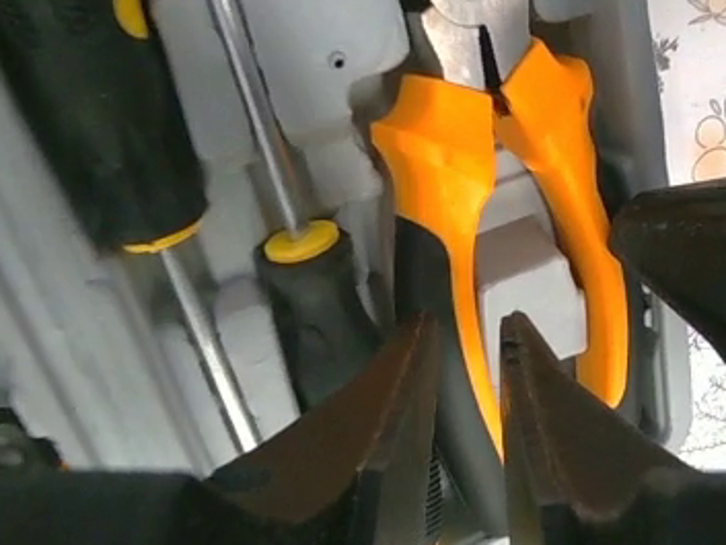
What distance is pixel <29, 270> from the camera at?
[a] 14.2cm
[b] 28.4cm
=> [a] 14.2cm
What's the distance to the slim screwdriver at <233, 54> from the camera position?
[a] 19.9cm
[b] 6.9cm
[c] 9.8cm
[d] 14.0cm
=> [d] 14.0cm
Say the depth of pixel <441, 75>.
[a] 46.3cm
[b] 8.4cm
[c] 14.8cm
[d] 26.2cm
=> [c] 14.8cm
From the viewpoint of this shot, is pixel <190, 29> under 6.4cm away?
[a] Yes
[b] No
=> [b] No
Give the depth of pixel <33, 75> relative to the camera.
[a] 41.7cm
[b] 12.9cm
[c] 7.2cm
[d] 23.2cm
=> [b] 12.9cm
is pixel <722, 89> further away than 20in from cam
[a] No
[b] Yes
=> [a] No
